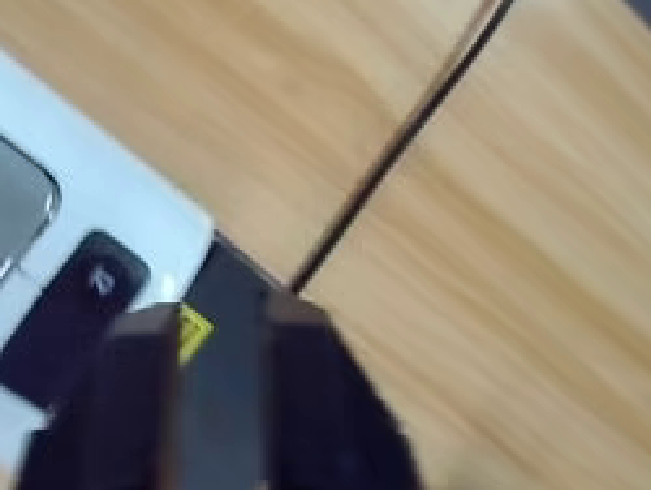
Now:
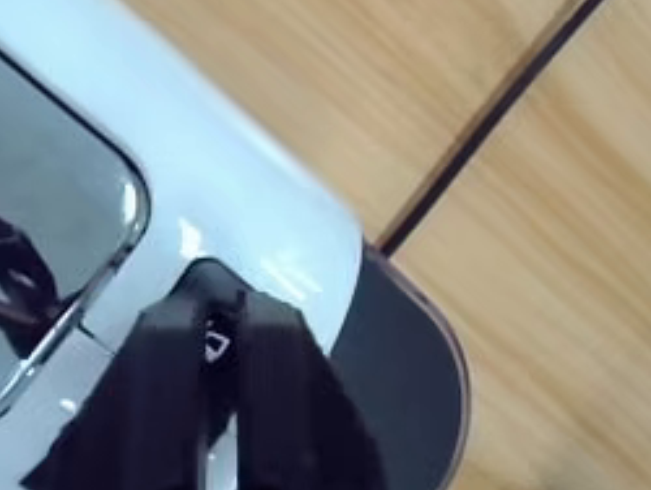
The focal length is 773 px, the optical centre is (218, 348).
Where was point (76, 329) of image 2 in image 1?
[16, 270]
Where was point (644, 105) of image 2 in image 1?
[502, 165]
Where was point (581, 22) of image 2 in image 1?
[442, 103]
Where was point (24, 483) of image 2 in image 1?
out of view
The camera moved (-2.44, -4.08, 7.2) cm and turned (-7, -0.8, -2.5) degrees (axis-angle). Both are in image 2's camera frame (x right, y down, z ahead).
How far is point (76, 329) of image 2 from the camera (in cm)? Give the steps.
Same point in image 1: (16, 270)
Lens distortion: small
Corrected for the turn = (16, 270) rotated by (7, 0.8, 2.5) degrees = (29, 165)
Parallax in y = 165 - 329 = -164 px
Pixels from centre = 165 - 348 = -183 px
Depth = (focal length × move down - pixels from centre × move ahead) / parallax = (773 × (-4.08) - (-183) × 7.2) / (-164) = (-3153.84 - (-1317.6)) / (-164) = -1836.24 / (-164) = 11.2 cm
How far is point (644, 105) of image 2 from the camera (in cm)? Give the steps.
Same point in image 1: (502, 165)
Lens distortion: small
Corrected for the turn = (502, 165) rotated by (7, 0.8, 2.5) degrees = (535, 74)
Parallax in x = 535 - 644 = -109 px
Pixels from centre = 535 - 218 = 317 px
Depth = (focal length × move right - pixels from centre × move ahead) / parallax = (773 × (-2.44) - 317 × 7.2) / (-109) = (-1886.12 - 2282.4) / (-109) = -4168.52 / (-109) = 38.2 cm
